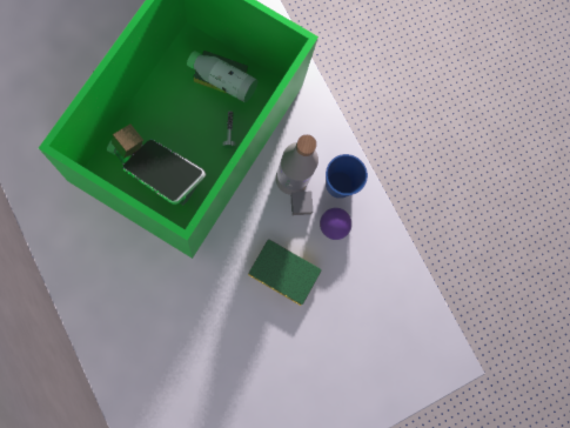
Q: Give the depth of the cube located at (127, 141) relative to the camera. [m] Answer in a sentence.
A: Measured from the camera, the cube located at (127, 141) is 1.2 meters away.
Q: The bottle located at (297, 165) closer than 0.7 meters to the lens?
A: no
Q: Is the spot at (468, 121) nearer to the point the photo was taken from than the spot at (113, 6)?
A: no
